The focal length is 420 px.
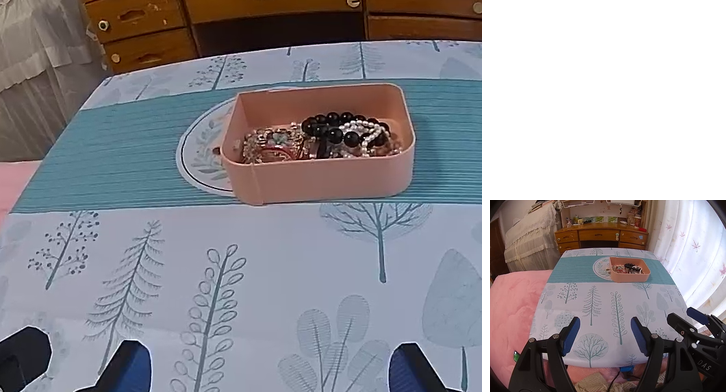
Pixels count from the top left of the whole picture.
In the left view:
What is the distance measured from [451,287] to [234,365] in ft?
0.548

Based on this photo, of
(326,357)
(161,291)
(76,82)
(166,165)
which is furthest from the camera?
(76,82)

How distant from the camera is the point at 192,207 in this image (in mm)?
381

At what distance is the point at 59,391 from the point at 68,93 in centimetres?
166.6

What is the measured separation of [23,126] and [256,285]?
1.966m

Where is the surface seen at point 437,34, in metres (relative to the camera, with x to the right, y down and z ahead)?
(0.599, -0.517, 1.157)

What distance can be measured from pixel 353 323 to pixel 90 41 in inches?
69.83

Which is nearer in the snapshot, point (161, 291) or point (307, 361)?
point (307, 361)

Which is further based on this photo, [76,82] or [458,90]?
[76,82]

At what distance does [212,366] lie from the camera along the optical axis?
0.892ft

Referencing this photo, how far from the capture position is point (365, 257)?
0.312m

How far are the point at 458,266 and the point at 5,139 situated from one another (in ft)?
7.441

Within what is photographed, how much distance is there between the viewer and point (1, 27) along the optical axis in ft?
5.242

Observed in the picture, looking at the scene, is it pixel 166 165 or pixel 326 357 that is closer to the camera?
pixel 326 357

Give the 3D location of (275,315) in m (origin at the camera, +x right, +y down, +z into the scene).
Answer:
(0.024, 0.084, 0.292)

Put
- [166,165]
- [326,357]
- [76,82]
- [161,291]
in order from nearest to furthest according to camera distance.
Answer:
[326,357], [161,291], [166,165], [76,82]

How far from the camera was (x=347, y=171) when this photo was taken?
1.146 feet

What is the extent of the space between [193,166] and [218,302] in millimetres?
165

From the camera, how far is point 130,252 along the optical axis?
356 millimetres

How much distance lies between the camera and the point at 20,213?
1.416ft

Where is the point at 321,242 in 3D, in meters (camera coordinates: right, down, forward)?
(0.064, 0.036, 0.329)

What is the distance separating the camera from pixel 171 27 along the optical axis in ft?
4.815

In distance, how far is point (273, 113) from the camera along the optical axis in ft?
1.532
